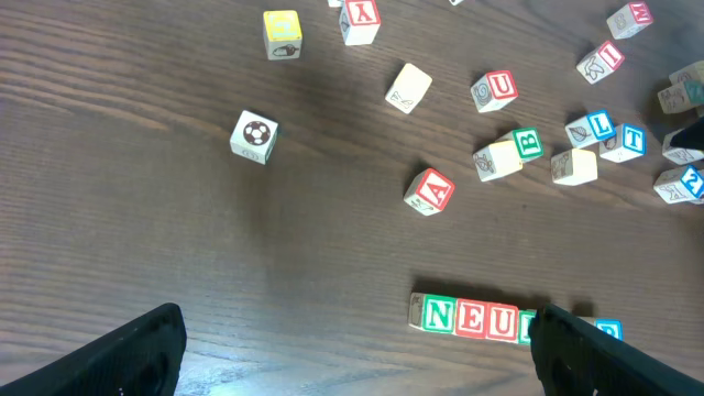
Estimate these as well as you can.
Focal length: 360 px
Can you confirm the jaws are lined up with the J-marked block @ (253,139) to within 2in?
nope
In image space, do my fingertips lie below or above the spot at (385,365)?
above
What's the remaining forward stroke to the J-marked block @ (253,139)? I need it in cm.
20.8
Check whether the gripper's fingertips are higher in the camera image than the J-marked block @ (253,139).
nope
